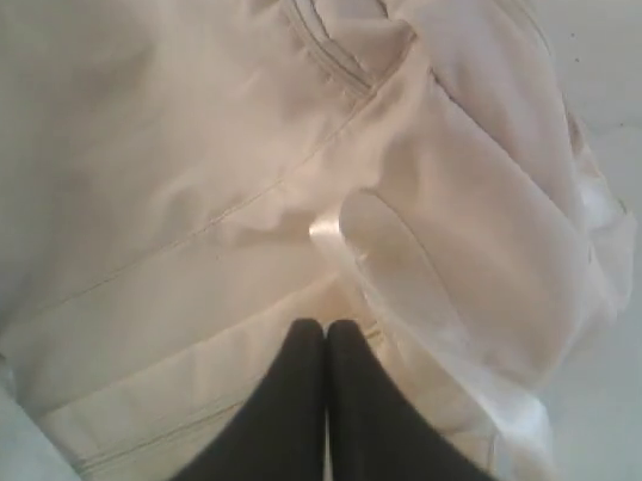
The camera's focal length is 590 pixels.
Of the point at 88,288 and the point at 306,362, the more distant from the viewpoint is the point at 88,288.
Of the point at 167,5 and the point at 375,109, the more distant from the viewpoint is the point at 167,5.
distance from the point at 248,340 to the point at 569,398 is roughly 17.7 centimetres
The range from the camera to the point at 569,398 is 32.6 centimetres.
